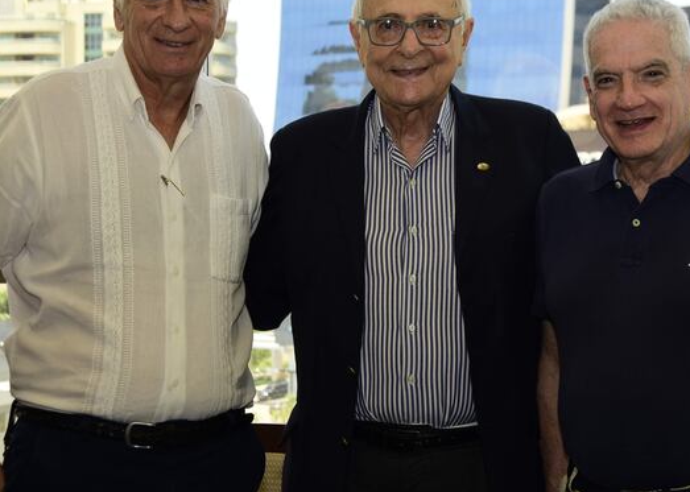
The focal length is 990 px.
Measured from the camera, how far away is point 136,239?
6.77ft

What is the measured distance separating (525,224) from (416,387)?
44 cm

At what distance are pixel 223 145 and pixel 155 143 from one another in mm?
168

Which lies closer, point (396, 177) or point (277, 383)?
point (396, 177)

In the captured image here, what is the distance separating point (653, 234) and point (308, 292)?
0.76 meters

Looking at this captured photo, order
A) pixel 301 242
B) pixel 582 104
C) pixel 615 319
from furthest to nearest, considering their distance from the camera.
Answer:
pixel 582 104, pixel 301 242, pixel 615 319

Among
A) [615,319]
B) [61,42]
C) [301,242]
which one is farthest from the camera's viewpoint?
[61,42]

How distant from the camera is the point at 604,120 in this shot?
1.96m

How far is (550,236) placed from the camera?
207 cm

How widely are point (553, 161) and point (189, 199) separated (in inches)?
32.8

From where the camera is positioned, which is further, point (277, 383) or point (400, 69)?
point (277, 383)

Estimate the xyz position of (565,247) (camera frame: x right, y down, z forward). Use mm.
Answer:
(452, 3, 2019)

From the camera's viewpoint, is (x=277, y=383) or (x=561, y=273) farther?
(x=277, y=383)

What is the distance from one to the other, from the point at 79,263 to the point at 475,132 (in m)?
0.90

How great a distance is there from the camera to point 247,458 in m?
2.20

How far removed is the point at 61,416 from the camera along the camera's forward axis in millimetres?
2047

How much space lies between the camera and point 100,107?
2121mm

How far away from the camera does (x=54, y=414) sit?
2.05 m

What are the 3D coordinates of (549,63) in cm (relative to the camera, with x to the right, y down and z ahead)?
(72, -64, 349)

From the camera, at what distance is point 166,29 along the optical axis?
2093mm

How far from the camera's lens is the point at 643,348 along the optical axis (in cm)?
186

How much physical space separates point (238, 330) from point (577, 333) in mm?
747

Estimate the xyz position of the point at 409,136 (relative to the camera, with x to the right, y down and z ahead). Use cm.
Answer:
(15, -25, 224)
